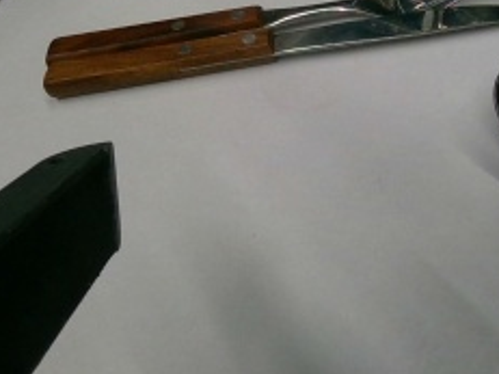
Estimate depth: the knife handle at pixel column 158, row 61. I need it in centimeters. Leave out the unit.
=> 19.4
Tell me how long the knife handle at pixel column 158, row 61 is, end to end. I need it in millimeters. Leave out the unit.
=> 98
